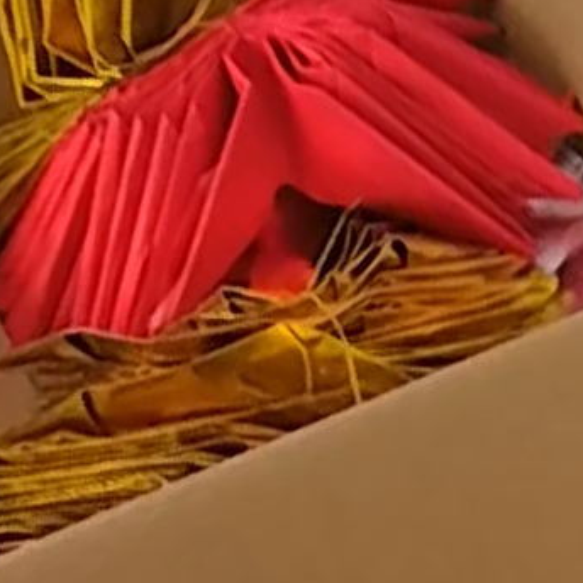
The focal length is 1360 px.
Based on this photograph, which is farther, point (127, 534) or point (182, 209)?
point (182, 209)

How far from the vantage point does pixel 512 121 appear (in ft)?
1.491

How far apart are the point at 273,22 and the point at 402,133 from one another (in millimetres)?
53

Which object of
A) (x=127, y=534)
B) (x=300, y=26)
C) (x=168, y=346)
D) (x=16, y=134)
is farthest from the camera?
(x=16, y=134)

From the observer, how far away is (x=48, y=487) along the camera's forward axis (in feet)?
1.101

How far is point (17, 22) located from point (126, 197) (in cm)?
8.3

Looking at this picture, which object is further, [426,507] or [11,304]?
[11,304]

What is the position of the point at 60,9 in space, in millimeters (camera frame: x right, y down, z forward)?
(-77, -94, 468)

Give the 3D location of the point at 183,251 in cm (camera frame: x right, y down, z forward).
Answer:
(-3.3, -1.2, 42.4)

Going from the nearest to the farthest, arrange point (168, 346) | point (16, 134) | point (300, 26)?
point (168, 346) → point (300, 26) → point (16, 134)

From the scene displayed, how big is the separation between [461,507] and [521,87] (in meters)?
0.191

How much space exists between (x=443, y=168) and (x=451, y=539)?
16.9 cm

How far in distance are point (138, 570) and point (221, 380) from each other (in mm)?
70

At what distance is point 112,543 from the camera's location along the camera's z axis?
27.8cm

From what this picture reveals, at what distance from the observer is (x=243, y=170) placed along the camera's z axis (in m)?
0.430

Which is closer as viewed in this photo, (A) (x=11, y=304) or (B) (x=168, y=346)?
(B) (x=168, y=346)

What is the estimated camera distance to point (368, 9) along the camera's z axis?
429 mm

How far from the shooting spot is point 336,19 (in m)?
0.423

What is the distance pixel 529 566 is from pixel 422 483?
0.036m

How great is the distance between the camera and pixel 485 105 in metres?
0.449

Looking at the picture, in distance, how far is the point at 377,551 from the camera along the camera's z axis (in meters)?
0.300

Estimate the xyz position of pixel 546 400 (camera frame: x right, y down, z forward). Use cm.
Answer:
(5.8, 2.5, 30.7)

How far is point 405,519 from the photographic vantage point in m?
0.300
